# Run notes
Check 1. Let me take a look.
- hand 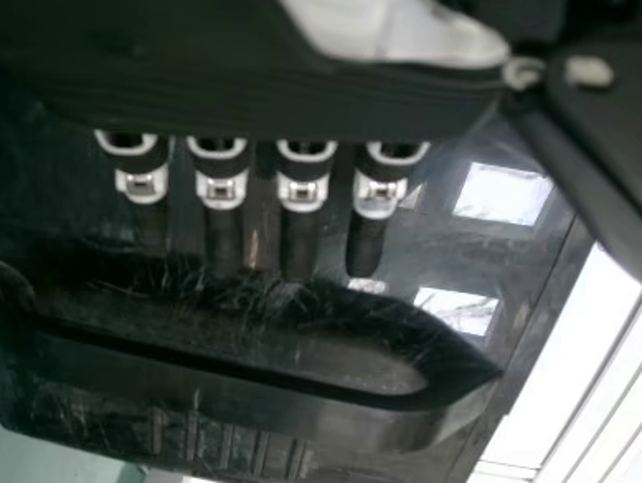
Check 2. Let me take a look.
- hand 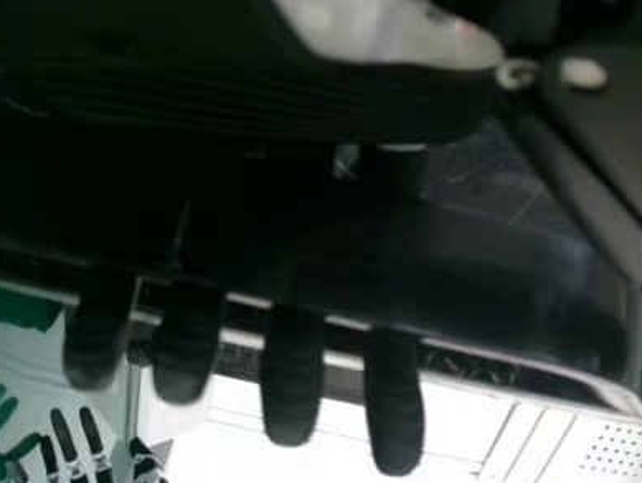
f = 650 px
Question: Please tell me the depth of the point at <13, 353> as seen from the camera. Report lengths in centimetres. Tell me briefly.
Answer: Close to 36.6 centimeters.

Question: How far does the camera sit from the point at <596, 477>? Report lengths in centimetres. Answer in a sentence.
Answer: I'd say 87.8 centimeters.

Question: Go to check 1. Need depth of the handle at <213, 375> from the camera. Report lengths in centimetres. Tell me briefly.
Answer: 22.6 centimeters from the camera.

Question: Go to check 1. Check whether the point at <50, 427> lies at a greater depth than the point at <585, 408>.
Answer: No.

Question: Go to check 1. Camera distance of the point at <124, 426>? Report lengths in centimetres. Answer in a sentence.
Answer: That's 29.6 centimeters.

